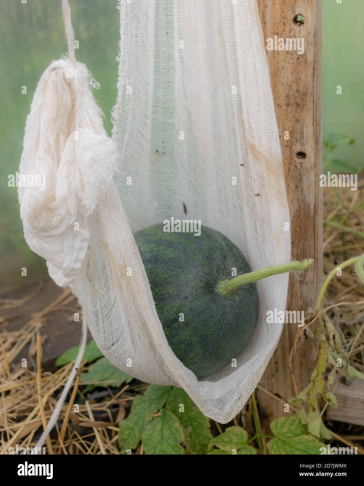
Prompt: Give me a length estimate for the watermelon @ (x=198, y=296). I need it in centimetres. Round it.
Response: around 18cm

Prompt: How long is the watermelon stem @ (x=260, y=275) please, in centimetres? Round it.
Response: Roughly 11cm.

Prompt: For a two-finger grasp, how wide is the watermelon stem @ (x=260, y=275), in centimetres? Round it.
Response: My estimate is 1cm.

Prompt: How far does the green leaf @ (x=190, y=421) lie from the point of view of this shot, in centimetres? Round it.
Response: Somewhere near 86cm.

